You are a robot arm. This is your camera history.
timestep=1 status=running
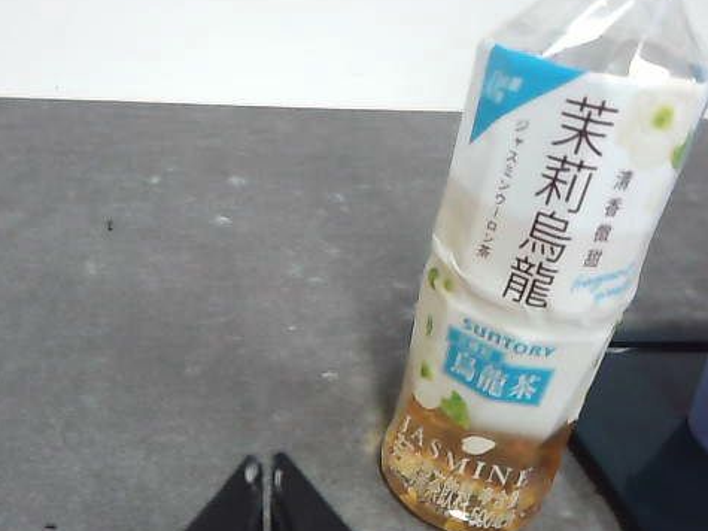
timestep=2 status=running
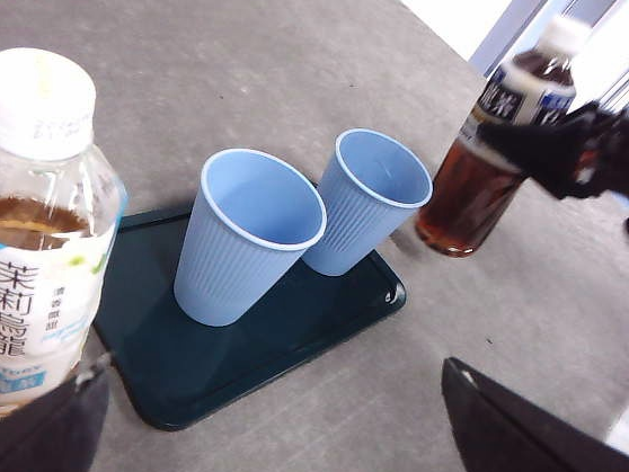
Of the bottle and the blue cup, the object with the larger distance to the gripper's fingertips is the blue cup.
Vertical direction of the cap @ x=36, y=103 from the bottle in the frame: up
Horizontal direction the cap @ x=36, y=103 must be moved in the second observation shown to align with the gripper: right.
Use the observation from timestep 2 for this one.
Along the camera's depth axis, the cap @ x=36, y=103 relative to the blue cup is closer.
